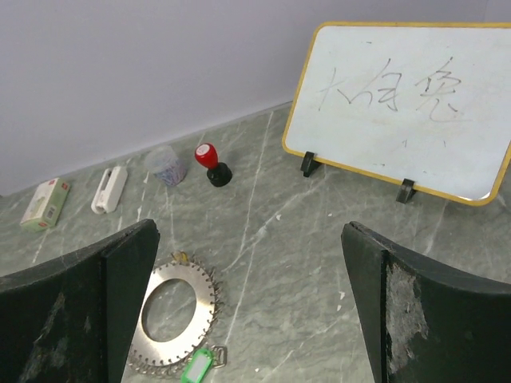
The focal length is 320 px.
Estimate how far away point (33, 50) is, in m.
0.54
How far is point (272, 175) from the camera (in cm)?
52.8
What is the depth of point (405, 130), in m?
0.41
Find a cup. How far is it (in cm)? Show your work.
Pixel: (162, 163)
Endpoints: (154, 150), (177, 184)
Span in the image = √((177 - 154)² + (184 - 150)²) = 41 px
Real span ≈ 7.5 cm
Distance from the camera = focal length · real span / span in the image = 320 · 7.5 / 41 = 58.5 cm
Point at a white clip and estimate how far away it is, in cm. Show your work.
Pixel: (107, 195)
Endpoints: (101, 213), (118, 166)
Span in the image = √((118 - 101)² + (213 - 166)²) = 50 px
Real span ≈ 10.2 cm
Distance from the camera = focal length · real span / span in the image = 320 · 10.2 / 50 = 65.3 cm
